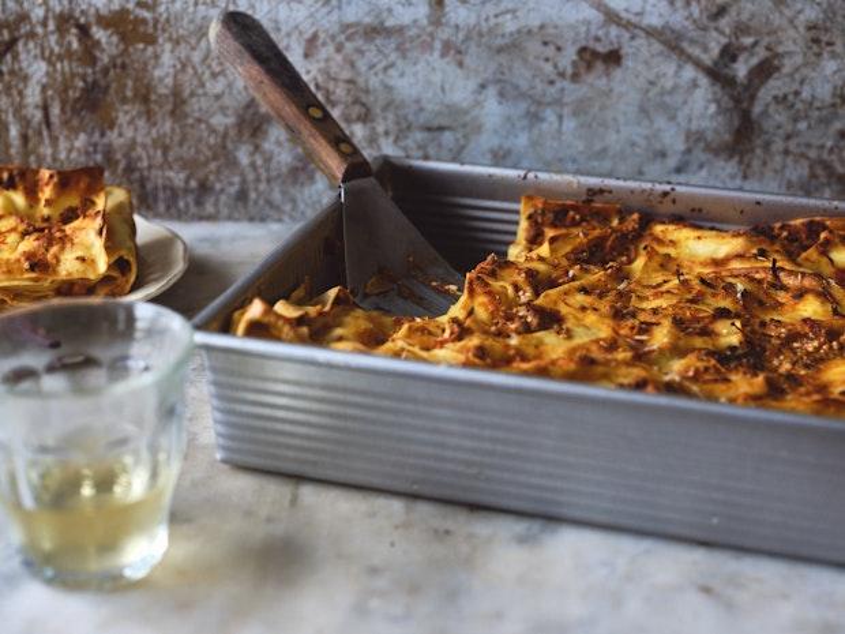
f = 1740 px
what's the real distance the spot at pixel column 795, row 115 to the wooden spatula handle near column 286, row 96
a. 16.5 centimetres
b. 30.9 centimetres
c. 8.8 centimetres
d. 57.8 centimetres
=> b. 30.9 centimetres
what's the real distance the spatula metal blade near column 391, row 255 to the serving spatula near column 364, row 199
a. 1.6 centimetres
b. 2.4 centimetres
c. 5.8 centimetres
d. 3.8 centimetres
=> d. 3.8 centimetres
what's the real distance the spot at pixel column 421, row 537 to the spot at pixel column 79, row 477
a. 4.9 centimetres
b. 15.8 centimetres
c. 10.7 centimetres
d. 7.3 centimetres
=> b. 15.8 centimetres
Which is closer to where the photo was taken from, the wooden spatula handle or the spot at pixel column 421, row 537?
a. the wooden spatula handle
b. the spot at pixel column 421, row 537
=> b. the spot at pixel column 421, row 537
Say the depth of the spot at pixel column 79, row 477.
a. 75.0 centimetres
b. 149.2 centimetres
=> a. 75.0 centimetres
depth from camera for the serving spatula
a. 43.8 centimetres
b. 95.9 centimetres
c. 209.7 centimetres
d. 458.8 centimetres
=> b. 95.9 centimetres
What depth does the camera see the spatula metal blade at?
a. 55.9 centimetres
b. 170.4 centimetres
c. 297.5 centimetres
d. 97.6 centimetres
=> d. 97.6 centimetres
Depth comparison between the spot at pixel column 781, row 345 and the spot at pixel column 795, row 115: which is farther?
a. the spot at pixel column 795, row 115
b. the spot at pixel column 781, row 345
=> a. the spot at pixel column 795, row 115
